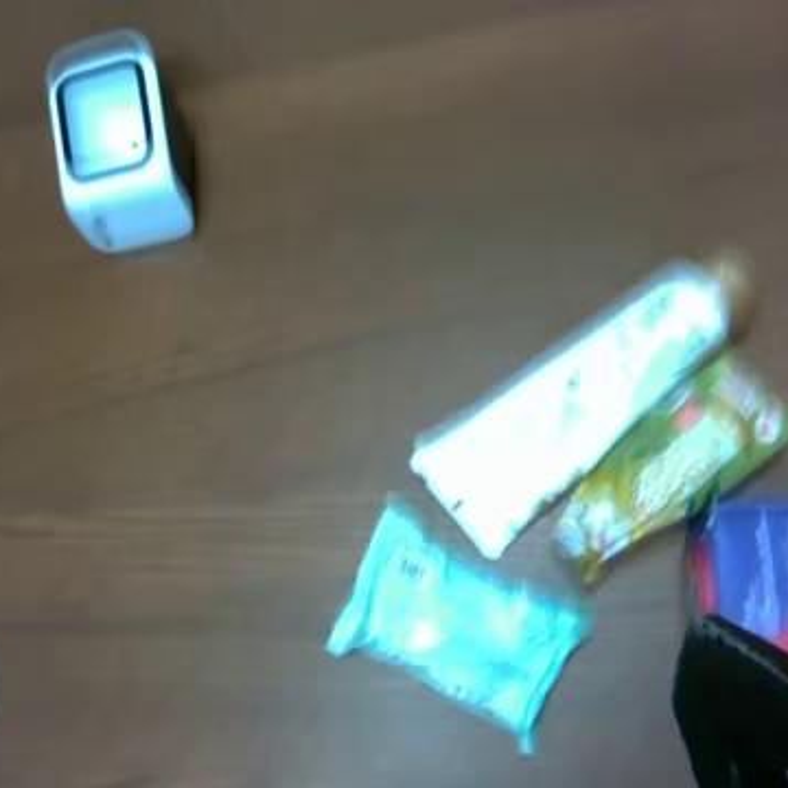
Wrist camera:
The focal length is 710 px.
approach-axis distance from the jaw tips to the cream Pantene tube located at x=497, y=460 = 288 mm
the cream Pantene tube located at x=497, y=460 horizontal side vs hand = right
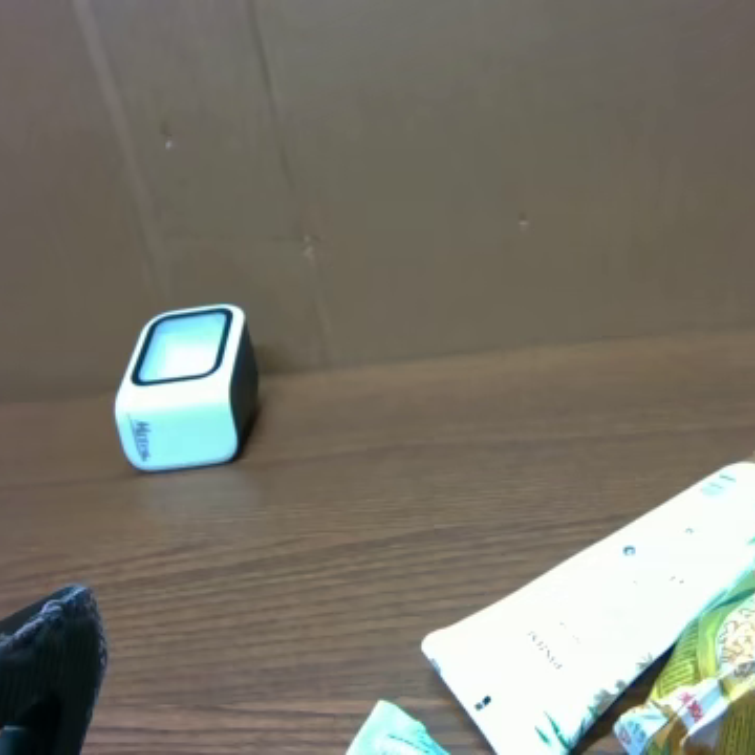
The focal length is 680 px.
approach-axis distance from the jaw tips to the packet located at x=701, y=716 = 88 mm
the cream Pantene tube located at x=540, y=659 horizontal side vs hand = right
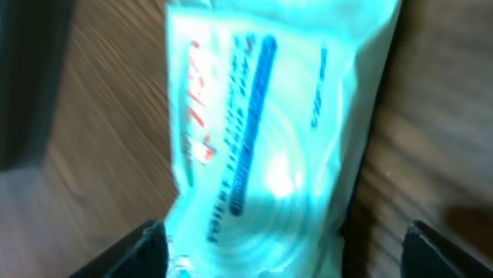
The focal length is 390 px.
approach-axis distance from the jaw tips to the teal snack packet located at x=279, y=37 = 31 mm
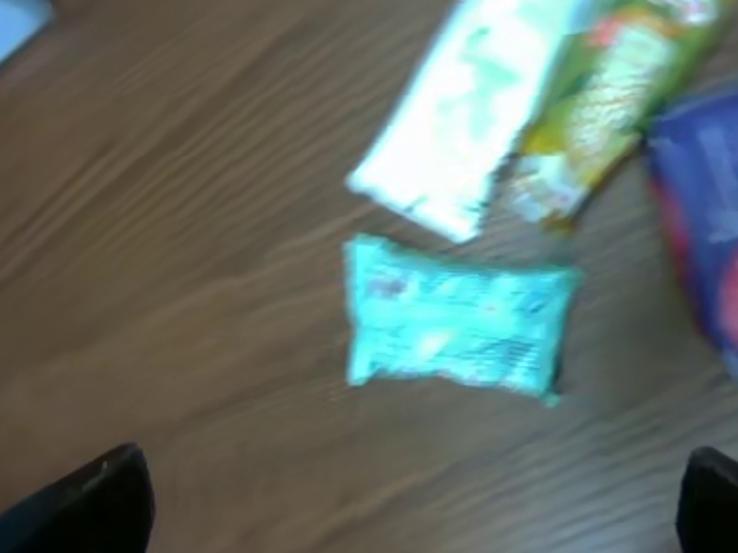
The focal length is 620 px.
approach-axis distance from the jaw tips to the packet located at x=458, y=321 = 224 mm
